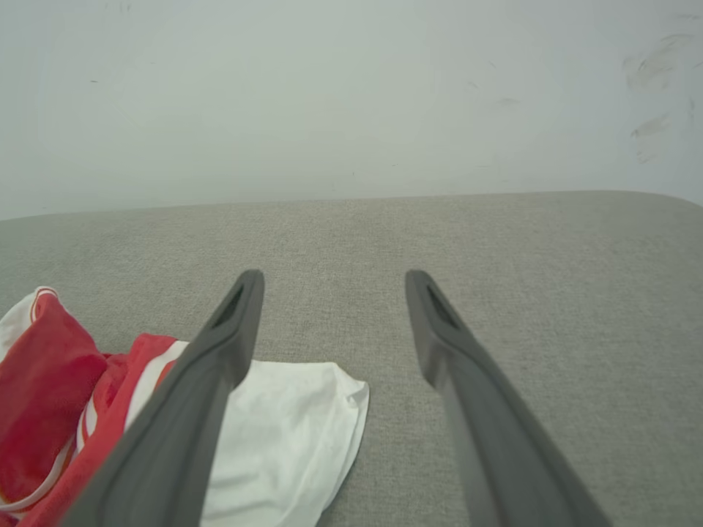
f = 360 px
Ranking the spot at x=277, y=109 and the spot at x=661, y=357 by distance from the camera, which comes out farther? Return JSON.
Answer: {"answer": "spot at x=277, y=109"}
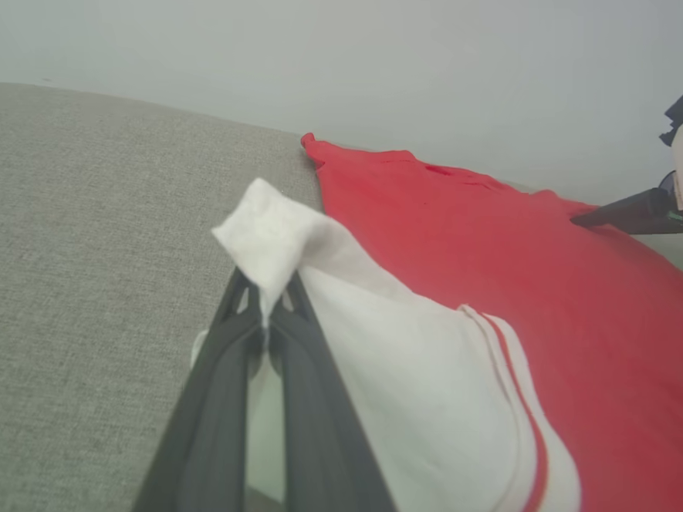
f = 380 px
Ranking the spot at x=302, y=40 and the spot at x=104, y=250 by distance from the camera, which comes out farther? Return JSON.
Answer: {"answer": "spot at x=302, y=40"}
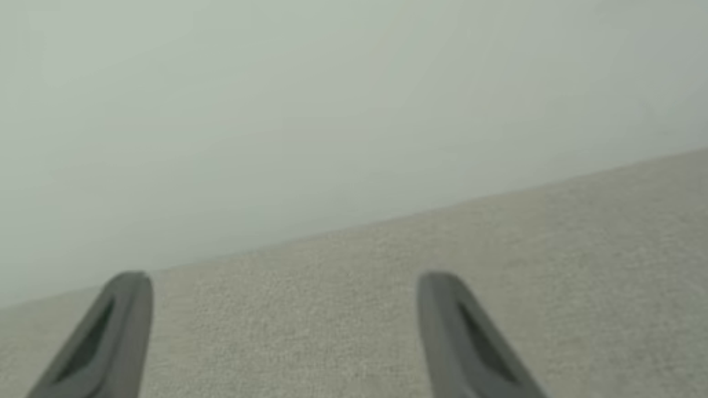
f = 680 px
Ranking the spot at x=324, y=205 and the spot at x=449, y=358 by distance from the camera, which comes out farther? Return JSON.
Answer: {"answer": "spot at x=324, y=205"}
